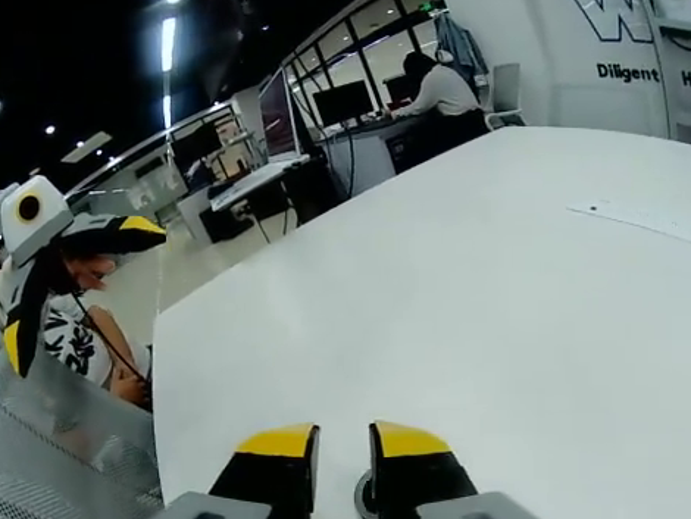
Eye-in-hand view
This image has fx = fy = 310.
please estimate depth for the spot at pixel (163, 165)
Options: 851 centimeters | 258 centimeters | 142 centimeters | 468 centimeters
468 centimeters
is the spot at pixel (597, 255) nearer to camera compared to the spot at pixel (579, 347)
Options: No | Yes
No
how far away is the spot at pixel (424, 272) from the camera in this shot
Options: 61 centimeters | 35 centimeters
35 centimeters
